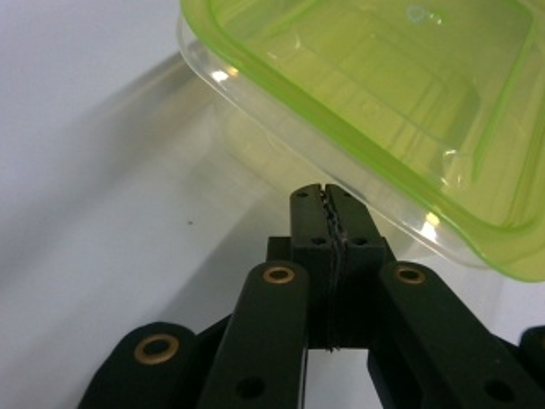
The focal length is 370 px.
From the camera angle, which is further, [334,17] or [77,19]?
[334,17]

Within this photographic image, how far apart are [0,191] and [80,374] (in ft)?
0.184

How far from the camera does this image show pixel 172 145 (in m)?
0.128

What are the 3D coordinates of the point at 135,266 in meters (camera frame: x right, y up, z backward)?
(-0.039, -0.018, -0.107)

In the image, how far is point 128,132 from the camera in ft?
0.413

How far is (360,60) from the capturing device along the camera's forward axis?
175 millimetres

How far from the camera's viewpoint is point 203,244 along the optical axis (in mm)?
115

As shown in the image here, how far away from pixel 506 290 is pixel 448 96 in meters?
0.096

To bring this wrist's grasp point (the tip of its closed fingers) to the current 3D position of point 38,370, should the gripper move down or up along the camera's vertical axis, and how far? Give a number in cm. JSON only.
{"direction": "down", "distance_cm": 3.2}

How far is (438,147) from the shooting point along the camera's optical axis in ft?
0.526

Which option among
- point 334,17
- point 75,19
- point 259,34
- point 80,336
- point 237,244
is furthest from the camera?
point 334,17

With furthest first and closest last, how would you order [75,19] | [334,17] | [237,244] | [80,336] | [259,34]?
[334,17] > [259,34] > [75,19] > [237,244] > [80,336]

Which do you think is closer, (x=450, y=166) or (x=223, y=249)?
(x=223, y=249)

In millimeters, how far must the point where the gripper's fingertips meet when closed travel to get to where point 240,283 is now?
29

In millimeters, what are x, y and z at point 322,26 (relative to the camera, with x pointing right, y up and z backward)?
(24, 86, -178)

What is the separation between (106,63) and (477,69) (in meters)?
0.182

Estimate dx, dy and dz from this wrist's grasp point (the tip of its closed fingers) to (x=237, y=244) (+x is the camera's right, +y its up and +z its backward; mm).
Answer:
(-25, -5, -4)

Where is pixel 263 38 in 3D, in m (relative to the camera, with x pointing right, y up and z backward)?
(-0.004, 0.073, -0.163)

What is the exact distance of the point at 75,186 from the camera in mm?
113

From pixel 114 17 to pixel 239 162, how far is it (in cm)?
7.9

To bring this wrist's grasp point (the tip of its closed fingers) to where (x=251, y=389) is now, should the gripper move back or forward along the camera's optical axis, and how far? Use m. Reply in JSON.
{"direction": "back", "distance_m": 0.069}

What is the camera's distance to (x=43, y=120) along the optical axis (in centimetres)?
12.0

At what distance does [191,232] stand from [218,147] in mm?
34

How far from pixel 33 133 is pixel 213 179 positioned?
0.187 ft

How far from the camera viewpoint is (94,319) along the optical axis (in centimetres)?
9.8

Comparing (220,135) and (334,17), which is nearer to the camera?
(220,135)

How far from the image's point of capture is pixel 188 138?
0.130 m
